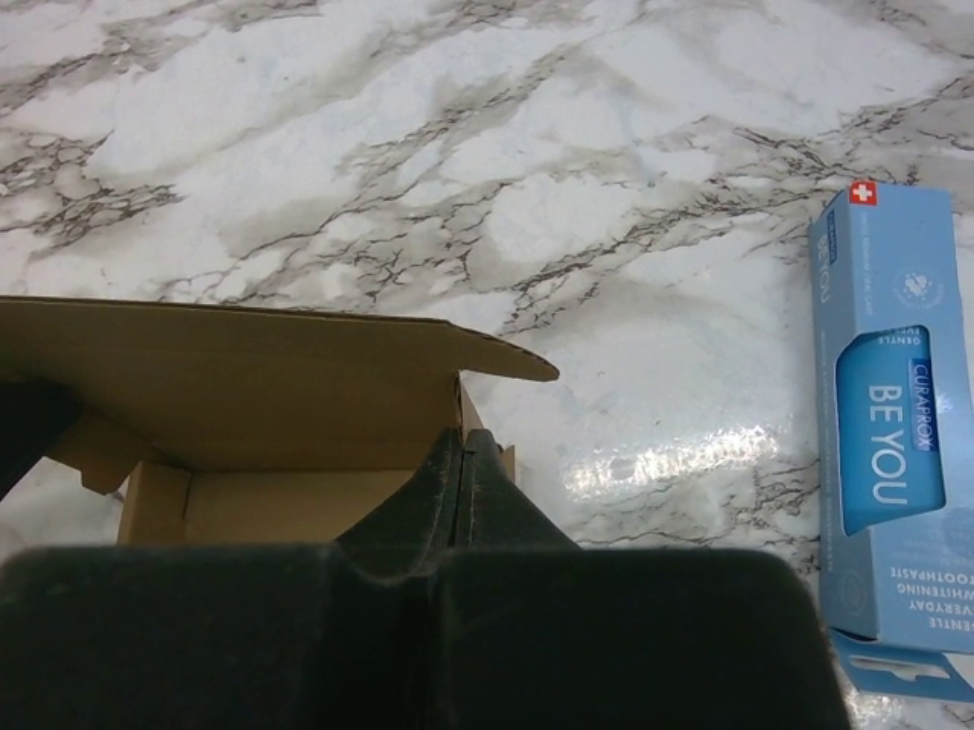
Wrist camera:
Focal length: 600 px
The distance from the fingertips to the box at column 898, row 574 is six inches.
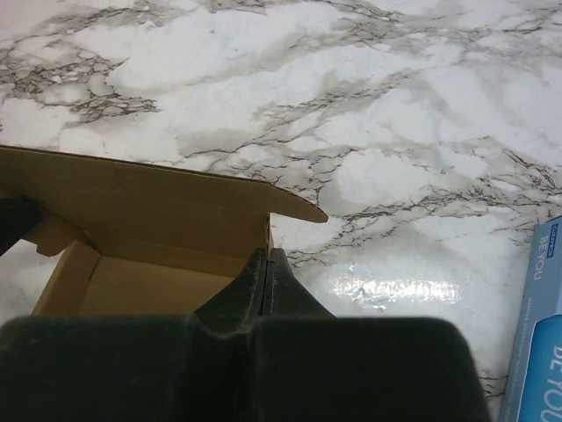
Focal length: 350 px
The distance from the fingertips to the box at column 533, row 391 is six inches.
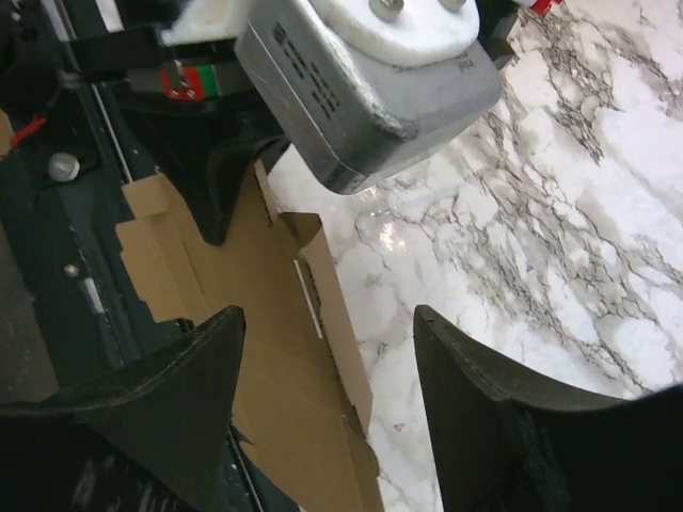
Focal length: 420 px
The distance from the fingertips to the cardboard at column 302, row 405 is four inches.
